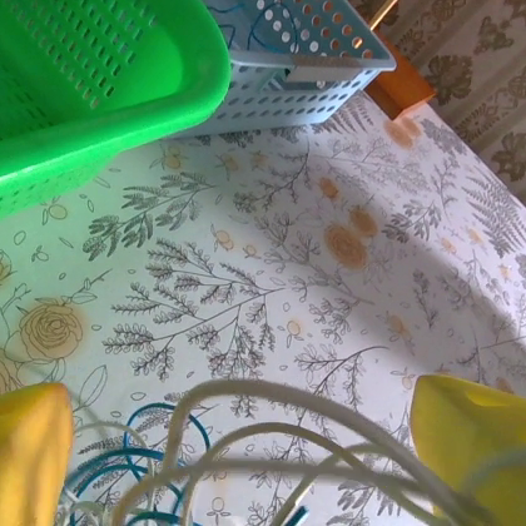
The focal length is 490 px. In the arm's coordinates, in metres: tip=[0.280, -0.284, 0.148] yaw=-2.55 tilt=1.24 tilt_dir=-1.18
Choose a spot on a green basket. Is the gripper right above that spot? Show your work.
Green basket: pixel (4, 56)
Going straight down, the gripper lands: below the picture
Error right in the picture ≈ -0.093 m
Error up in the picture ≈ 0.227 m
Picture right, in the arm's axes = (cos(yaw), sin(yaw)) = (cos(-2.55), sin(-2.55)) = (-0.830, -0.558)
Picture up, in the arm's axes = (-sin(yaw), cos(yaw)) = (0.558, -0.830)
Move = error right × picture right + error up × picture up = -0.093 × (-0.830, -0.558) + 0.227 × (0.558, -0.830) = (0.204, -0.137) m
New position = tip + move = (0.280, -0.284) + (0.204, -0.137) = (0.484, -0.421) m
Distance to move = √(0.204² + (-0.137)²) = 0.246 m
Lined up (within 0.02 m)? 0.246 ≥ 0.02, so no
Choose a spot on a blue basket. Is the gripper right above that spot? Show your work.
Blue basket: pixel (307, 43)
Going straight down, the gripper lands: below the picture
Error right in the picture ≈ 0.120 m
Error up in the picture ≈ 0.382 m
Picture right, in the arm's axes = (cos(yaw), sin(yaw)) = (cos(-2.55), sin(-2.55)) = (-0.830, -0.558)
Picture up, in the arm's axes = (-sin(yaw), cos(yaw)) = (0.558, -0.830)
Move = error right × picture right + error up × picture up = 0.120 × (-0.830, -0.558) + 0.382 × (0.558, -0.830) = (0.114, -0.384) m
New position = tip + move = (0.280, -0.284) + (0.114, -0.384) = (0.394, -0.668) m
Distance to move = √(0.114² + (-0.384)²) = 0.401 m
Lined up (within 0.02 m)? 0.401 ≥ 0.02, so no
